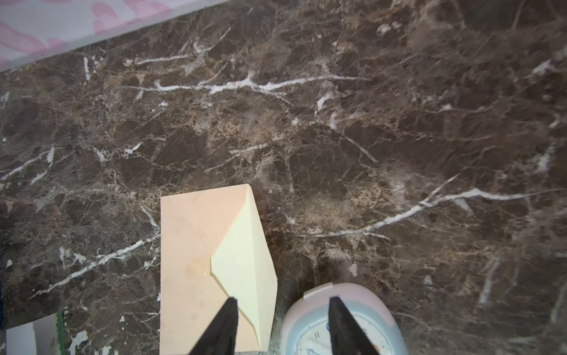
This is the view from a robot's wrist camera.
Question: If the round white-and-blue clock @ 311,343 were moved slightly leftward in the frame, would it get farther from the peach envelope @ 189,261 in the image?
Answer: no

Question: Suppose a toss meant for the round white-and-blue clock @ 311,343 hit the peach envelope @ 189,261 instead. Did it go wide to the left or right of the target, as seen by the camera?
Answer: left

